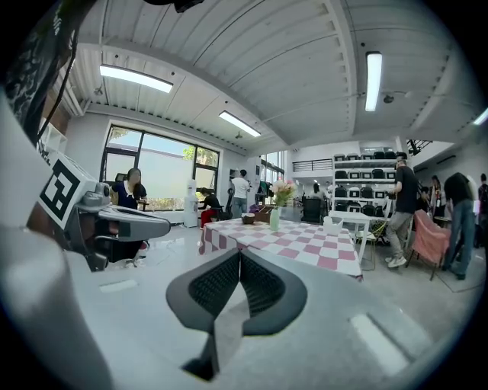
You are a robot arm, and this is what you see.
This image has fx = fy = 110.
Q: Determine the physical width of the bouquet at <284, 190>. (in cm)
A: Around 13 centimetres.
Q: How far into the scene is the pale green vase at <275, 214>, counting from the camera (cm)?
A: Around 65 centimetres.
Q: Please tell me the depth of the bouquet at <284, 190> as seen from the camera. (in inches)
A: Around 25 inches.
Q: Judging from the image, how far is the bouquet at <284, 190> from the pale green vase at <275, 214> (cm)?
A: Around 15 centimetres.
